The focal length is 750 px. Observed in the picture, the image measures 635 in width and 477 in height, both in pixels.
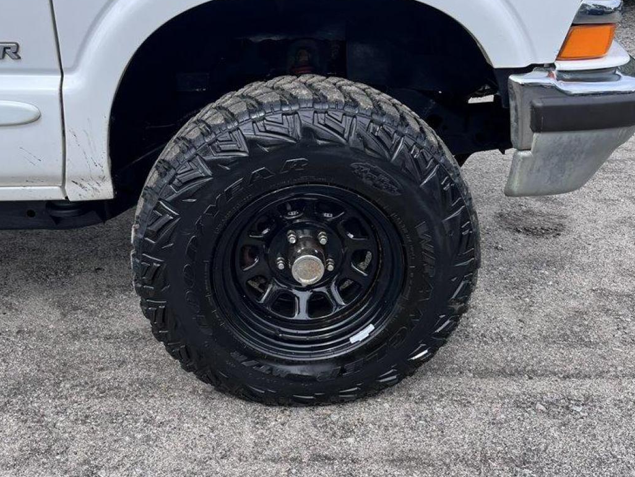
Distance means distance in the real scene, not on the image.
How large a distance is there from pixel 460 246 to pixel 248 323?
74cm

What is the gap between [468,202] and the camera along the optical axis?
2424 millimetres

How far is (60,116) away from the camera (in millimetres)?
2282

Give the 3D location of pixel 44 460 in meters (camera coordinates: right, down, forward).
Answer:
(-0.85, 0.69, 2.31)

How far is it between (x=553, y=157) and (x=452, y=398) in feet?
2.91

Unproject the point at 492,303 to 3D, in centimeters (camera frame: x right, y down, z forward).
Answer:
(74, 28, 322)

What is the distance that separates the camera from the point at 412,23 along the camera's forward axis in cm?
270

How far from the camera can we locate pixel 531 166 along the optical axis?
2.45 m

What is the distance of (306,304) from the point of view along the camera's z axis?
2.60m

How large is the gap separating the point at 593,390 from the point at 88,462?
1747mm

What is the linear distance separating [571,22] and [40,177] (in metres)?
1.72

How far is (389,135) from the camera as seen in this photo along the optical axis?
2.30 metres

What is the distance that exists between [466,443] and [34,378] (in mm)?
1539

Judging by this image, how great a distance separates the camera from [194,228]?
2299 millimetres

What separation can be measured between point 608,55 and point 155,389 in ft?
6.25

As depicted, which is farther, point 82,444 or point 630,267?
point 630,267

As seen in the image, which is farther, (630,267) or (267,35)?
(630,267)

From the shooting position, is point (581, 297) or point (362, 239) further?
point (581, 297)

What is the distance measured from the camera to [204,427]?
2.47 meters

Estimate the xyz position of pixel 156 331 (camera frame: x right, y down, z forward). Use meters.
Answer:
(-0.53, 0.30, 2.44)

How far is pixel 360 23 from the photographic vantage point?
106 inches
